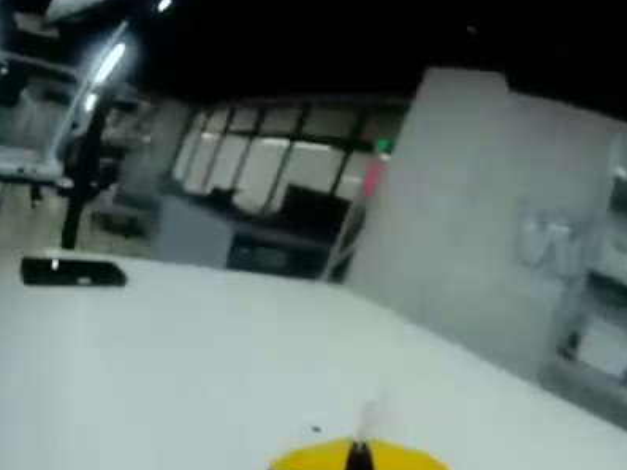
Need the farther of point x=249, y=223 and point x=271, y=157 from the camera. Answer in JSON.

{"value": "point x=271, y=157"}

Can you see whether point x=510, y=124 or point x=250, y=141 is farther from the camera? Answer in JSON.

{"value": "point x=250, y=141"}

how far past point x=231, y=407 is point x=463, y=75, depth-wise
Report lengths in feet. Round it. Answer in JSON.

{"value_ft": 9}

